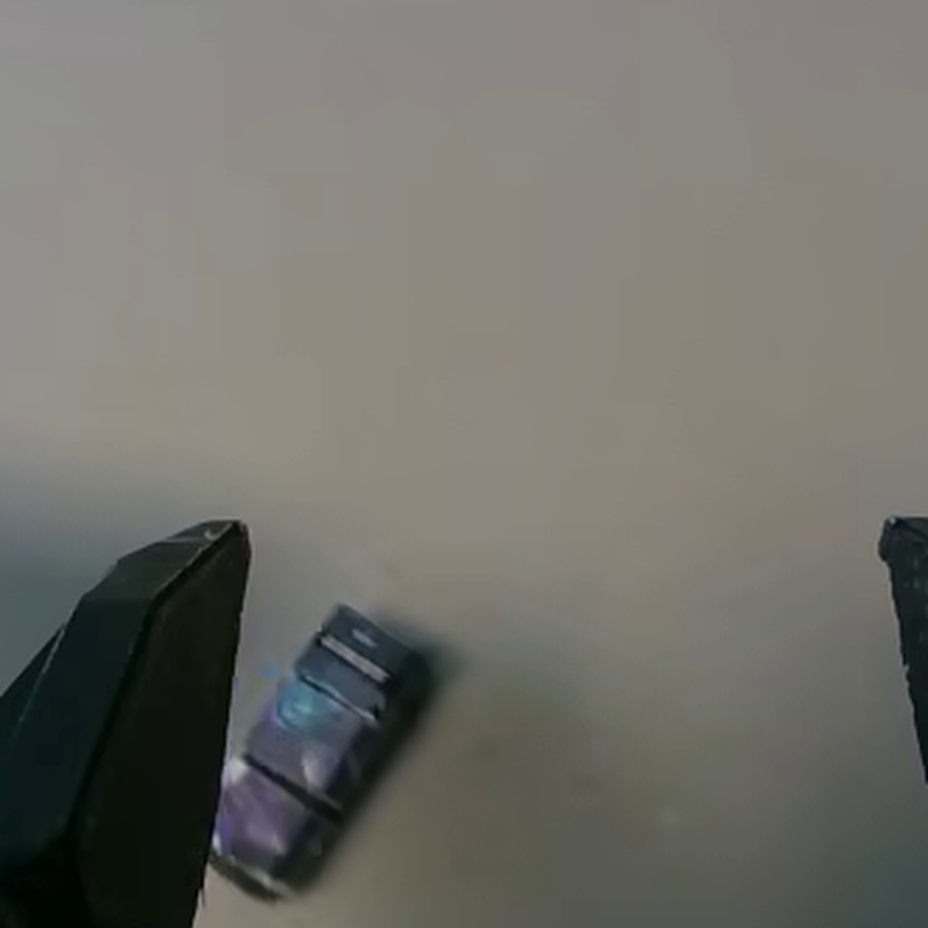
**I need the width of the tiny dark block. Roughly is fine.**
That'd be about 2 cm.

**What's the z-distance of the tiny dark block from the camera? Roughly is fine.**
Maybe 17 cm.

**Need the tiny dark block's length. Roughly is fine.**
around 4 cm

